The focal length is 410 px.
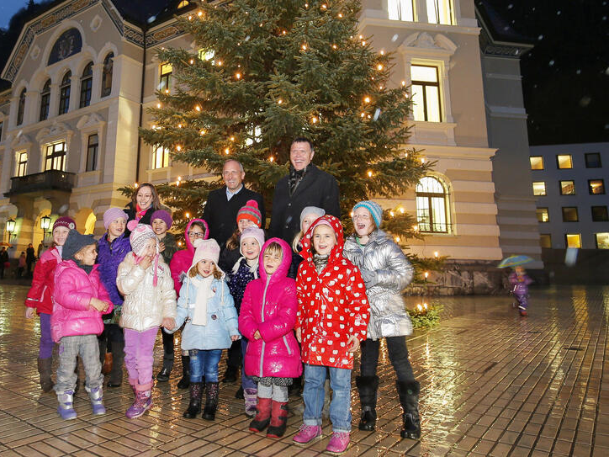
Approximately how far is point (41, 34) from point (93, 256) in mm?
29978

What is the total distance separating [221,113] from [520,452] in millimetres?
7560

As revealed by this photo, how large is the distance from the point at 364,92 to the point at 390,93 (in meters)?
0.77

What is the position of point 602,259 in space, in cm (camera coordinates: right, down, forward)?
(1986, 211, 3081)

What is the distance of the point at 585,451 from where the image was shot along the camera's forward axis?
3.03 m

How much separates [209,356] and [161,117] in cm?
643

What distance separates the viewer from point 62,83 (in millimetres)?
24436

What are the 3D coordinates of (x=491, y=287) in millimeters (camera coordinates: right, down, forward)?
(6578, 2111, 15797)

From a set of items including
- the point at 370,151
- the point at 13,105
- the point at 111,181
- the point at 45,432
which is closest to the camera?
the point at 45,432

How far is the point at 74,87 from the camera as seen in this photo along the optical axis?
23526 millimetres

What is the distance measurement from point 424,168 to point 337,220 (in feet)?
17.9

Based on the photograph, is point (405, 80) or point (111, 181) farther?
point (111, 181)

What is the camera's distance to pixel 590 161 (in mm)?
47471

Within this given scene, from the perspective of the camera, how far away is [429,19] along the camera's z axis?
17078mm

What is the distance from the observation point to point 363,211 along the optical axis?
3406mm

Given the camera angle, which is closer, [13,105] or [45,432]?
[45,432]

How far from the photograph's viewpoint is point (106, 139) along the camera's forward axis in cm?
2171

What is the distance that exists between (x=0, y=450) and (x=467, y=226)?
1564cm

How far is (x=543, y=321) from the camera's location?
9579 mm

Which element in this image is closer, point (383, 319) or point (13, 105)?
point (383, 319)

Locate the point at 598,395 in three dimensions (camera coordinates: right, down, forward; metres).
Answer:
(2.76, 1.59, 4.34)

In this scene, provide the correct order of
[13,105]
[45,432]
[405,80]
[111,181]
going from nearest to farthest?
[45,432], [405,80], [111,181], [13,105]

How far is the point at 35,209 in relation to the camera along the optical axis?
2336cm
